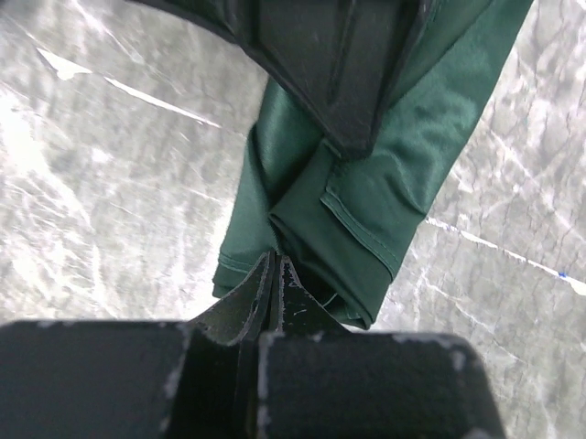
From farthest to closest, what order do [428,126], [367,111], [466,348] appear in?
[428,126], [367,111], [466,348]

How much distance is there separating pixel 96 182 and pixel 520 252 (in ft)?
0.76

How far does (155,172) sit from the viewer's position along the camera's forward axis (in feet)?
0.62

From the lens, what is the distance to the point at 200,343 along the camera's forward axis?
4.0 centimetres

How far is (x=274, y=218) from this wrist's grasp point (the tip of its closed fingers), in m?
0.03

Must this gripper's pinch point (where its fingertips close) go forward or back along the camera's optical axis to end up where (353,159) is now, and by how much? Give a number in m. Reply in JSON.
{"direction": "forward", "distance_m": 0.027}

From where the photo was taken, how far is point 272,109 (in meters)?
0.17

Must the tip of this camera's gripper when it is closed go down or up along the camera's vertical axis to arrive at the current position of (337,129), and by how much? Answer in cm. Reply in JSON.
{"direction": "up", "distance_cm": 5.9}

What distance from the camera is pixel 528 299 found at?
19.5 centimetres

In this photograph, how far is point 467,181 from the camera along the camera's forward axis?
189 mm

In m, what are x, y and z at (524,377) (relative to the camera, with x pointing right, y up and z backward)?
(0.131, -0.087, -0.199)

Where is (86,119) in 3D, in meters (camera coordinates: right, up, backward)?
(-0.107, 0.054, -0.185)

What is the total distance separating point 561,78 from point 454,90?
0.199 ft

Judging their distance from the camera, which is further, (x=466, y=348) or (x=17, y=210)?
(x=17, y=210)

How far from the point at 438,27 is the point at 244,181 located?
0.12 m

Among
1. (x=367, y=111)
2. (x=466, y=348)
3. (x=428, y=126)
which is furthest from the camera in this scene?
(x=428, y=126)

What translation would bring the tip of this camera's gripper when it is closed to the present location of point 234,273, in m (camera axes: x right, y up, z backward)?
(-0.024, -0.009, -0.036)

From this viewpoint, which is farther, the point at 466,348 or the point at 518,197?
the point at 518,197

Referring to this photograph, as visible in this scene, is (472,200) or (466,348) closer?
(466,348)

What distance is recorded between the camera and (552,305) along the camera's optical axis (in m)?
0.20

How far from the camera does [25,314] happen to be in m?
0.19

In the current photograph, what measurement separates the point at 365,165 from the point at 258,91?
6.7 cm

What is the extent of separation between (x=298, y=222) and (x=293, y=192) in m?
0.01

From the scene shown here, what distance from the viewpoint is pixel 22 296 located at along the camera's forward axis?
0.19 meters

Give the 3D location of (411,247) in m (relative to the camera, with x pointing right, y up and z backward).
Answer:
(0.064, -0.014, -0.192)

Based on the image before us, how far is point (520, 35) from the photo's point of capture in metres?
0.18

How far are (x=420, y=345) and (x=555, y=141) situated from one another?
0.21 metres
